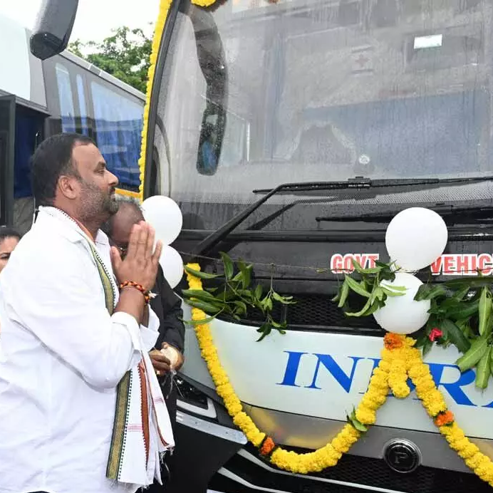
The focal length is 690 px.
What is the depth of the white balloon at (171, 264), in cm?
308.6
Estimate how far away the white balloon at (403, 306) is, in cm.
247.1
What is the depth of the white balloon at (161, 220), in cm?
311.7
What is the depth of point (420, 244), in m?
2.46
